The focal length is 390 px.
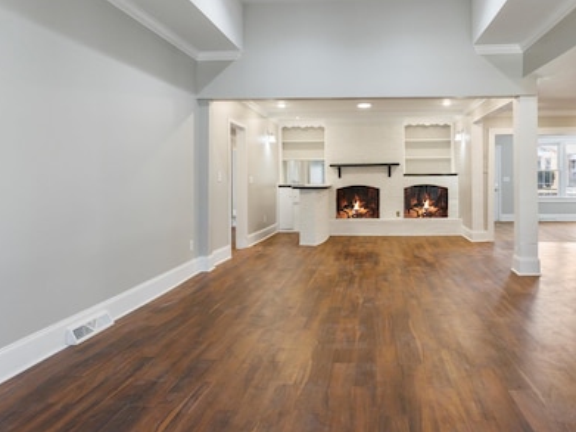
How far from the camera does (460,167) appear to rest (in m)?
7.76

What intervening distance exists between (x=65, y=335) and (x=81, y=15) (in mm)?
2290

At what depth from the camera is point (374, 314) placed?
337cm

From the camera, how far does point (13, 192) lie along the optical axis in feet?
8.51

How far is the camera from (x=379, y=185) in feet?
28.3

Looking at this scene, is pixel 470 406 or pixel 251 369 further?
pixel 251 369

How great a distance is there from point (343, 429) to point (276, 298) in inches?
85.5

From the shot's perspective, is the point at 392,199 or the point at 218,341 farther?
the point at 392,199

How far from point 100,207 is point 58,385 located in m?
1.32

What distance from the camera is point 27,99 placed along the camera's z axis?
8.63 ft

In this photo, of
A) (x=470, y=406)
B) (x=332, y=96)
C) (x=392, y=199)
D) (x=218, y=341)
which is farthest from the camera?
(x=392, y=199)

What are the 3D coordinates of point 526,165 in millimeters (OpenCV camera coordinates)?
(2840, -591, 4236)

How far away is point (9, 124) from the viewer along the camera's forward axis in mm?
2533

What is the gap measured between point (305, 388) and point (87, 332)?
5.90ft

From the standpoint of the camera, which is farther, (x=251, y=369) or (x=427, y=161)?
(x=427, y=161)

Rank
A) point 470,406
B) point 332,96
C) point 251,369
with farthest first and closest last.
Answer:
point 332,96 → point 251,369 → point 470,406

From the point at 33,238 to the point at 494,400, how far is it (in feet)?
9.46

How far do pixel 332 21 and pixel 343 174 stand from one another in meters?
4.66

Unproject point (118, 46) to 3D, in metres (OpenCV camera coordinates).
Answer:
(-1.39, -1.44, 3.42)

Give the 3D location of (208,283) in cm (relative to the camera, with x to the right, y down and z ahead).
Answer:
(-84, 73, 463)

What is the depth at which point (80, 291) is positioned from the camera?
126 inches

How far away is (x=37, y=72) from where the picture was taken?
8.79 feet

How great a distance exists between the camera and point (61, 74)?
287cm
